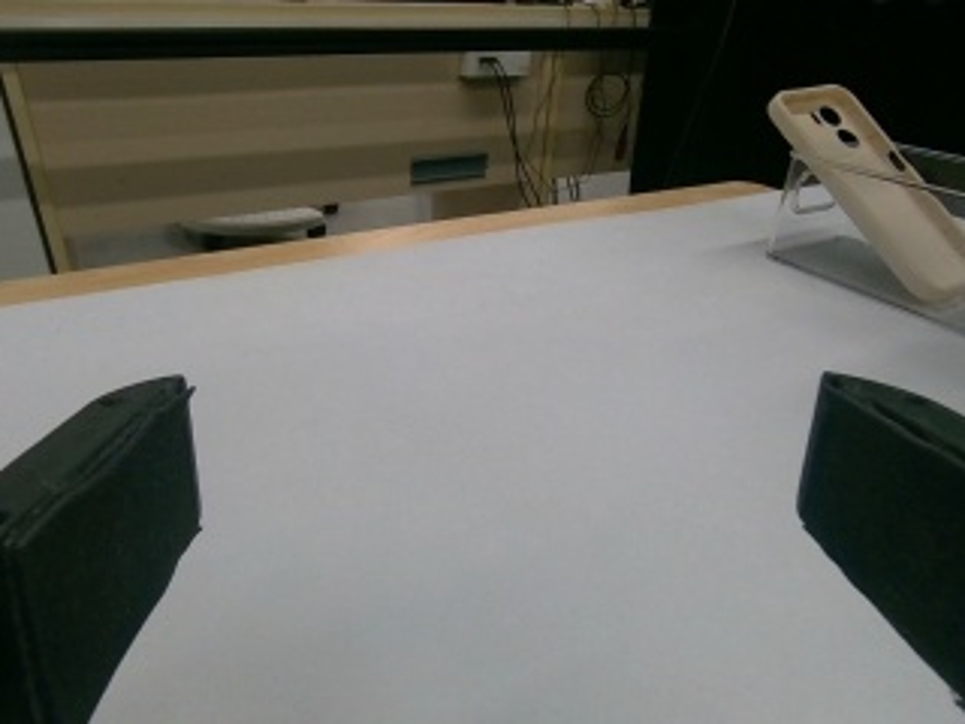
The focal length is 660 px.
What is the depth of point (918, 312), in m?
0.383
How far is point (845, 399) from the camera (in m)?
0.086
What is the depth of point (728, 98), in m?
1.378
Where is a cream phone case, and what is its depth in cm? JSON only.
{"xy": [939, 263], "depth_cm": 38.7}
